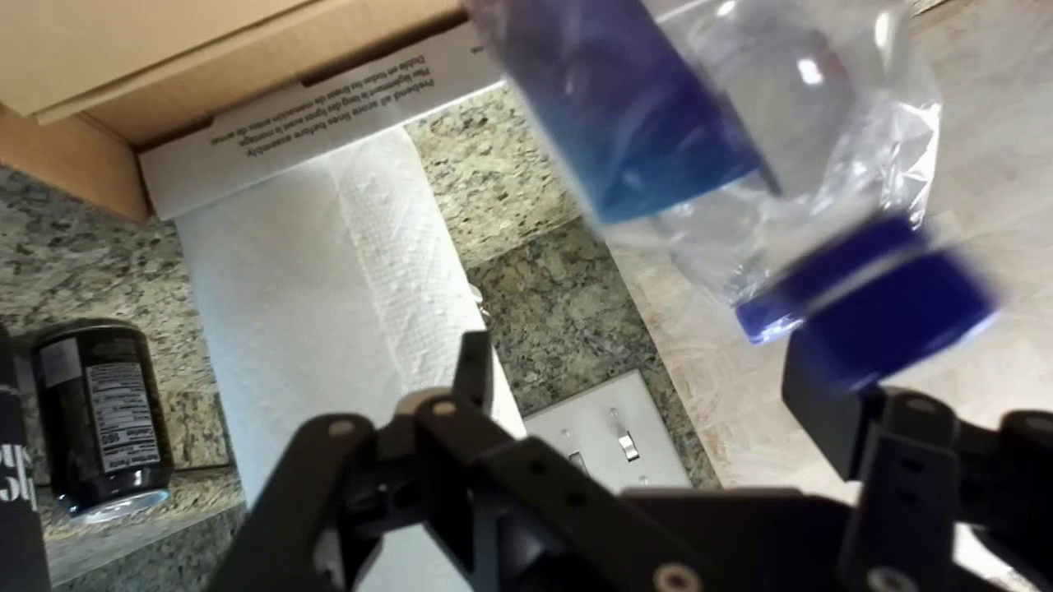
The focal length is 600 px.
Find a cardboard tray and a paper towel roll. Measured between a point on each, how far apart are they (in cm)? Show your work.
Cardboard tray: pixel (193, 182), depth ≈ 26.3 cm
Paper towel roll: pixel (322, 255), depth ≈ 25.9 cm
Gap in the image plane ≈ 6.6 cm
Depth gap = 26.3 - 25.9 = 0.4 cm
Total distance = √(gap in the image plane² + depth gap²) = √(6.6² + 0.4²) = 6.6 cm
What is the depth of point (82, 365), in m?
0.379
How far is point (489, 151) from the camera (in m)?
0.395
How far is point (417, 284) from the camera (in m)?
0.270
